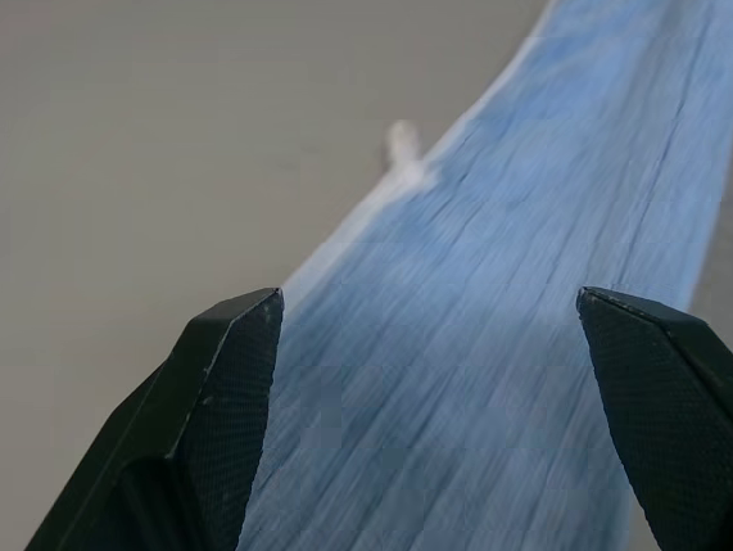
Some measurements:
Estimate the distance from the camera to the surface at (639, 491). Use cm. Answer in JSON.
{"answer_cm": 7.8}
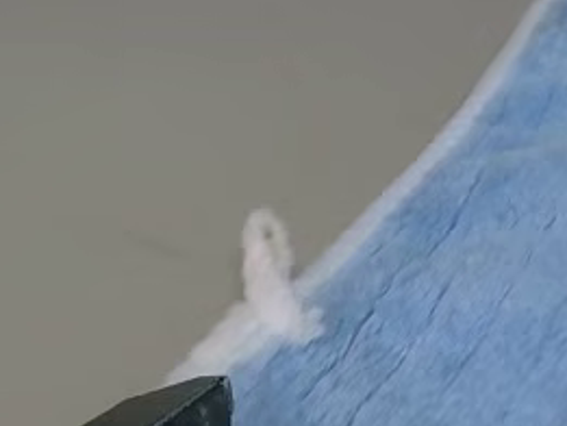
Estimate the distance from the camera to the surface at (522, 57). Use cm. Answer in JSON.
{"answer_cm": 29.6}
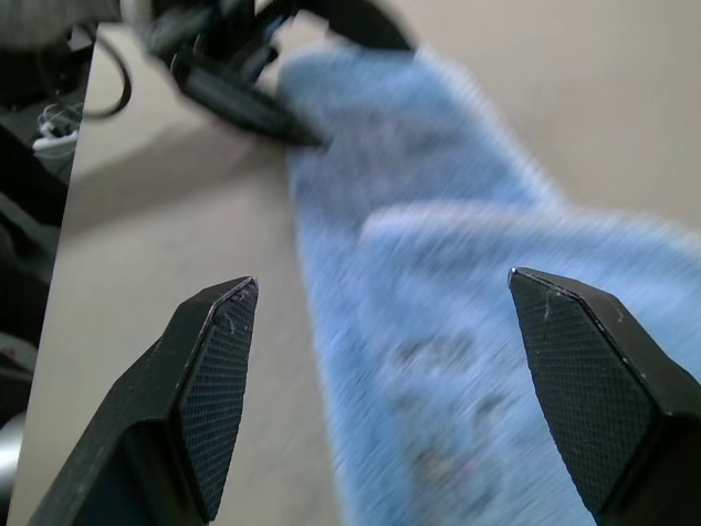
Estimate the distance from the camera to the surface at (636, 479). Use cm. Answer in JSON.
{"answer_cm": 6.1}
